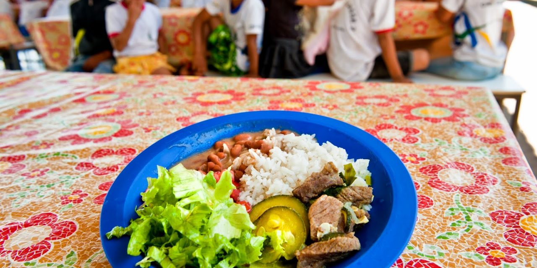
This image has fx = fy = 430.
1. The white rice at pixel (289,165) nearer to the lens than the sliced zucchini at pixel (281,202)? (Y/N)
N
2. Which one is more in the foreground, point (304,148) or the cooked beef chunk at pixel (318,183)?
The cooked beef chunk at pixel (318,183), by the look of it.
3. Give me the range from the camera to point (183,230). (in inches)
Approximately 11.3 inches.
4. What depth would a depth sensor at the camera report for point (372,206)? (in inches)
13.6 inches from the camera.
